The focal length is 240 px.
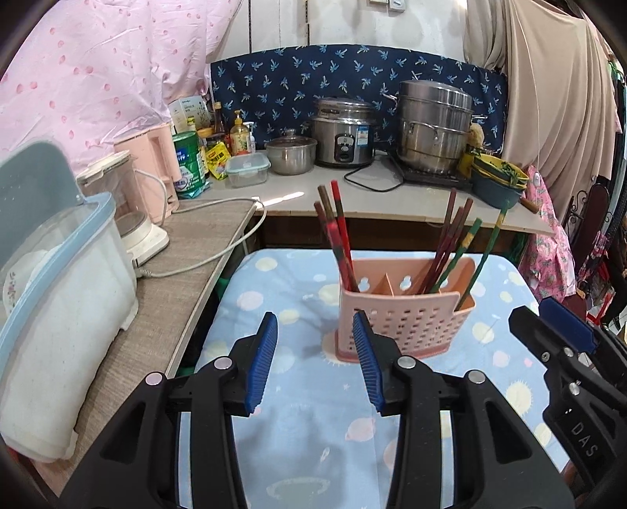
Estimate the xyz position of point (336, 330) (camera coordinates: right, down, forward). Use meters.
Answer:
(0.035, 0.124, 0.374)

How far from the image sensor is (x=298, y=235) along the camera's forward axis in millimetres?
804

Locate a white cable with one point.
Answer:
[213, 258]

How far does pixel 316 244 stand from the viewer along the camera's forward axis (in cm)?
82.9

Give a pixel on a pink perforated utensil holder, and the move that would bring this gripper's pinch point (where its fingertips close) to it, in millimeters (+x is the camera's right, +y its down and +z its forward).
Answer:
(408, 329), offset (117, 59, 142)

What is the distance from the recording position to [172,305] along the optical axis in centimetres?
33.4

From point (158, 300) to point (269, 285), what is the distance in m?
0.213

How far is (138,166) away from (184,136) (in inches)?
9.39

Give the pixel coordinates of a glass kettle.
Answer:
(133,219)

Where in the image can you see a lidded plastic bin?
[58, 313]

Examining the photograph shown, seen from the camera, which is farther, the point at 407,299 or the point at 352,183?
the point at 352,183

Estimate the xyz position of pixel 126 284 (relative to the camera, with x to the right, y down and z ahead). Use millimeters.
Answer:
(-270, 44, 267)

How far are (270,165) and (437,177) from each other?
1.951 feet

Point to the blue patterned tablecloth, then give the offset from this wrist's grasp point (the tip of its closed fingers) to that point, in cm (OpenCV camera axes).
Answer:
(314, 431), offset (0.0, 19.2, 11.6)

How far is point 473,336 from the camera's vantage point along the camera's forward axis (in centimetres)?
33.5

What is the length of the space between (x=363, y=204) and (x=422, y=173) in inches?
12.01

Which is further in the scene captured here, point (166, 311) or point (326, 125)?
point (326, 125)

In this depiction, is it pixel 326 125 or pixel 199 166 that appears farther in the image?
pixel 326 125

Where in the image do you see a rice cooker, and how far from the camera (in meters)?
(345, 133), 0.767 meters

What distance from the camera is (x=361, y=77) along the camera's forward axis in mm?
840

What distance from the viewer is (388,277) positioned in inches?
11.96

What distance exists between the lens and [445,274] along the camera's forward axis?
0.264m

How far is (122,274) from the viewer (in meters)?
0.258
